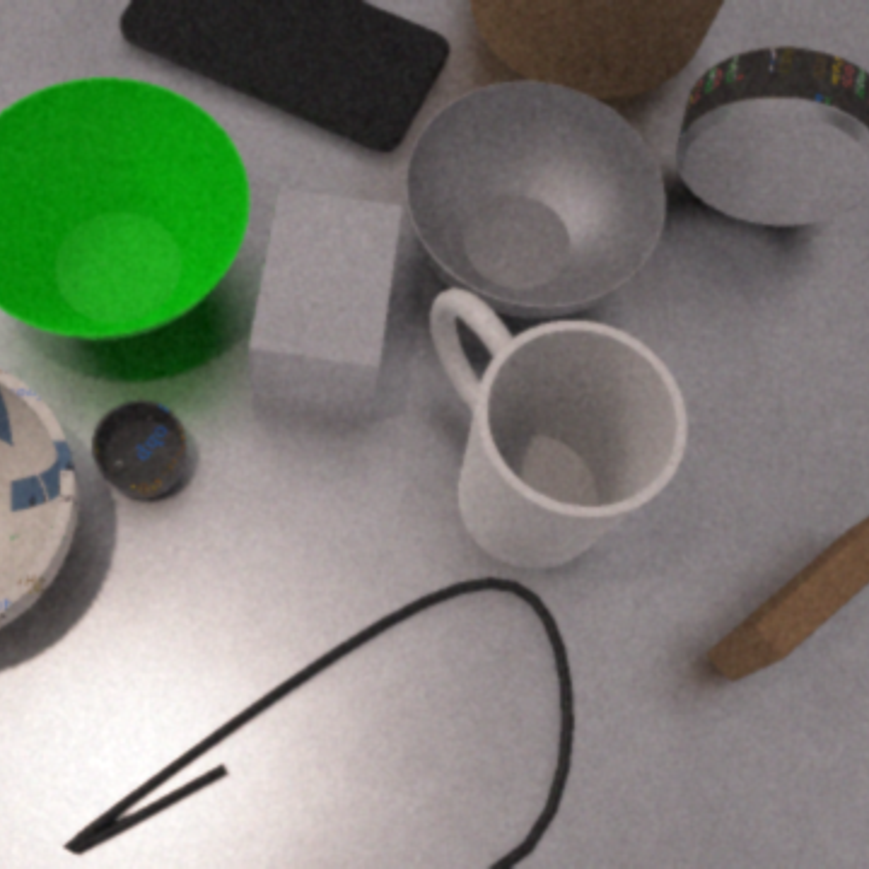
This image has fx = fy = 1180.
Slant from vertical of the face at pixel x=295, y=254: 90 deg
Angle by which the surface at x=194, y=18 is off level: 0 deg
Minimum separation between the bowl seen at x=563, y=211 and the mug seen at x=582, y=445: 1.4 centimetres
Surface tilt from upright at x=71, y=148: 31 deg
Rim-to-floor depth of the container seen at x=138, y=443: 1.6 centimetres
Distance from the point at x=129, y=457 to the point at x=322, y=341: 9.9 centimetres
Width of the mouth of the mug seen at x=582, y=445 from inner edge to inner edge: 6.6 centimetres
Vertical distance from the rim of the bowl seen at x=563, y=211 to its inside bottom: 4.2 centimetres
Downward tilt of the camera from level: 68 deg
